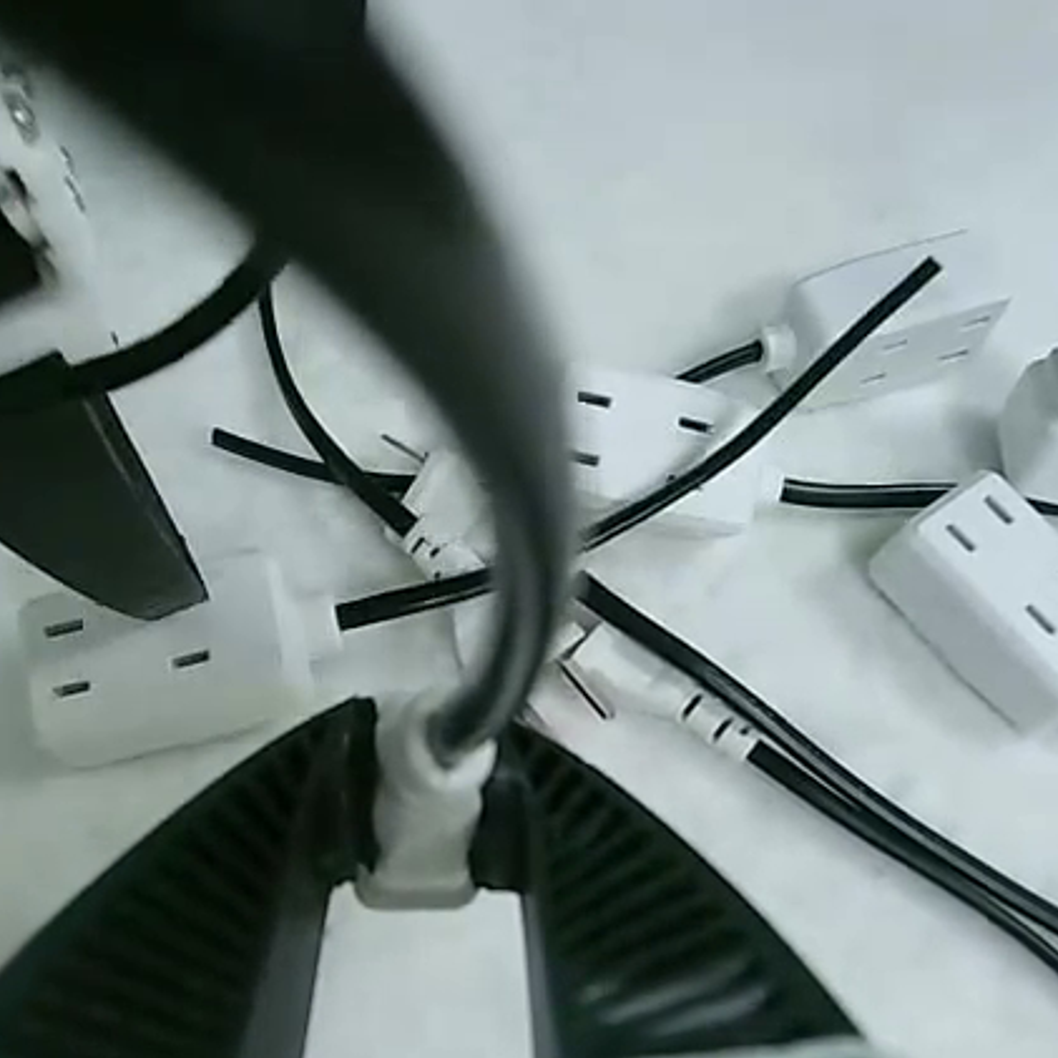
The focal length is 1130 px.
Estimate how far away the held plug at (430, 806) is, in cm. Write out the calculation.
Real size ≈ 1.2 cm
Opposite edges: (374, 799), (479, 813)
Apparent size = √((479 − 374)² + (813 − 799)²) = 106 px
Distance from the camera = focal length × real size ÷ apparent size = 1130 × 1.2 ÷ 106 = 12.8 cm
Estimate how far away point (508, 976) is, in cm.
19.8
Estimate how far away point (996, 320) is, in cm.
25.3
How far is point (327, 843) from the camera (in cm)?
11.6
